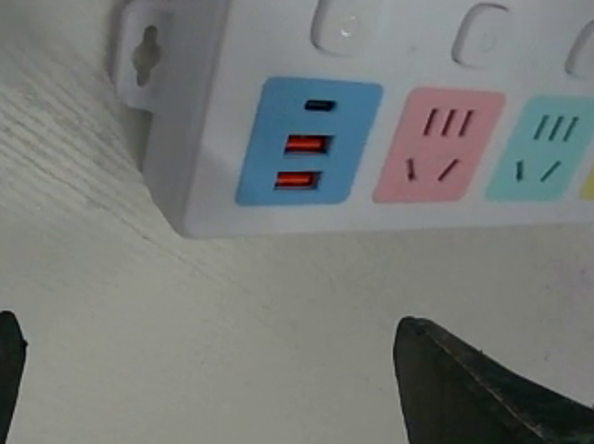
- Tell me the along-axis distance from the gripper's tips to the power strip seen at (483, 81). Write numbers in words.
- seventy-three millimetres
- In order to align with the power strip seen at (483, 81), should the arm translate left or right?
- right
